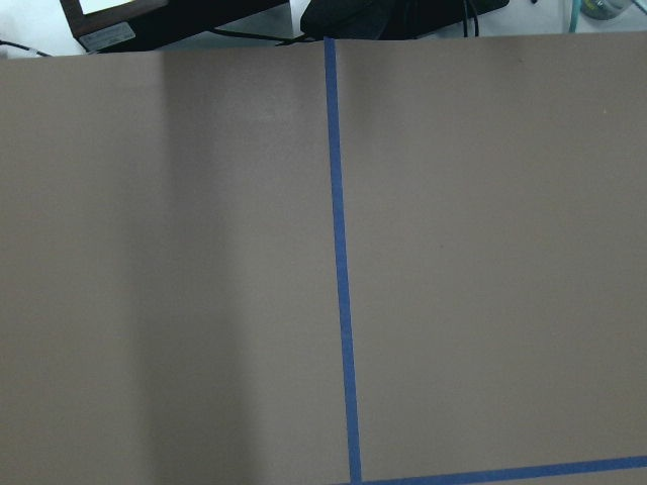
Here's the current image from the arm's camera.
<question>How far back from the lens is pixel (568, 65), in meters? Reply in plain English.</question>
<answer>The camera sees pixel (568, 65) at a depth of 0.440 m.</answer>
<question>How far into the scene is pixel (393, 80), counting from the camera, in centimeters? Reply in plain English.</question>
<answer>Pixel (393, 80) has a depth from the camera of 43.2 cm.</answer>
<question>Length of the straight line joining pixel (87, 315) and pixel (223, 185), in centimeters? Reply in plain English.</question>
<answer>Measured in 3D, the distance from pixel (87, 315) to pixel (223, 185) is 16.3 cm.</answer>
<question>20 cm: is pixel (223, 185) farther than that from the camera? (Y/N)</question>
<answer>Y</answer>
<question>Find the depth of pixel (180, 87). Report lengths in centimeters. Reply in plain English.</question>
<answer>Relative to the camera, pixel (180, 87) sits at a depth of 42.3 cm.</answer>
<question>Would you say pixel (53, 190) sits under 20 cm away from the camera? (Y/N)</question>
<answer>N</answer>
